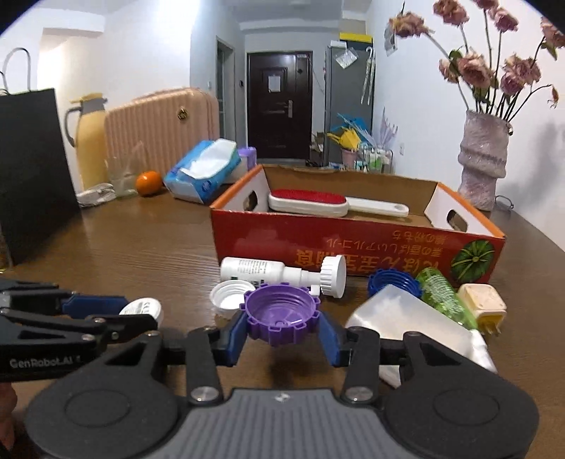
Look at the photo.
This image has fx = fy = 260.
What margin of depth does the white bottle at [279, 270] have over the translucent tube at [413, 320] (millimetres)? Answer: 81
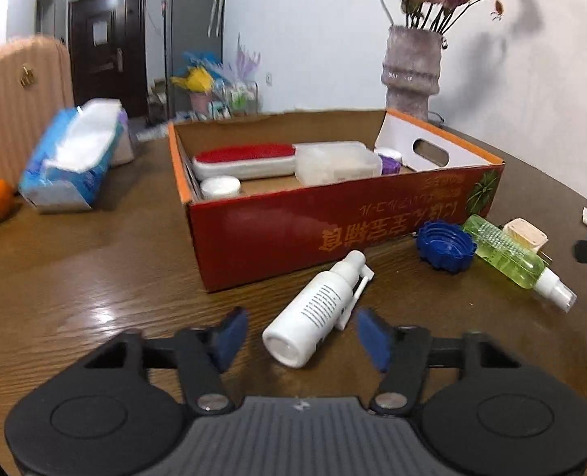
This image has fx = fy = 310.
What margin of depth does the red box at [305, 227] have over the spot at pixel [401, 400] (millimetres)? Answer: 147
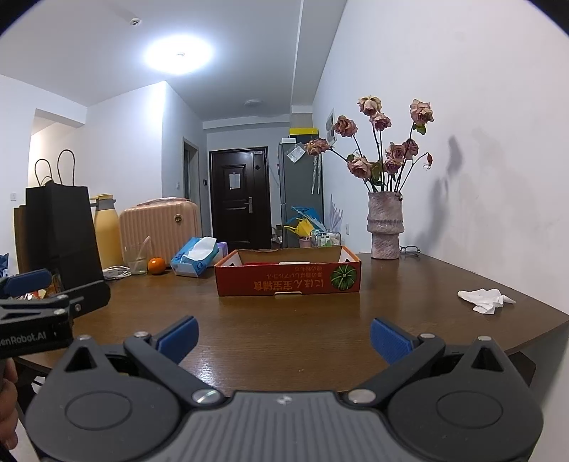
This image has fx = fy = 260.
What margin of depth does the spot at pixel [302, 140] have over the spot at pixel [280, 315] (millimetres)? Answer: 2870
